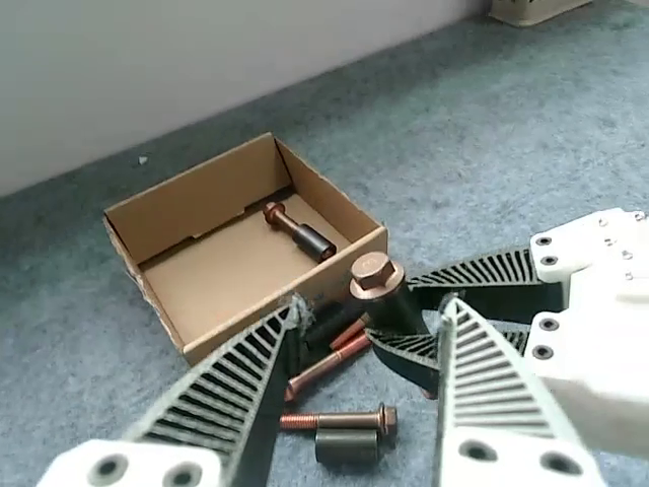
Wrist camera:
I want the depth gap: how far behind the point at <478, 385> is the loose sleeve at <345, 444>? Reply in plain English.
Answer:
Close to 15.7cm.
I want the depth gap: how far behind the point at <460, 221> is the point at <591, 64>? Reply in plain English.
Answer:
Close to 13.7cm.
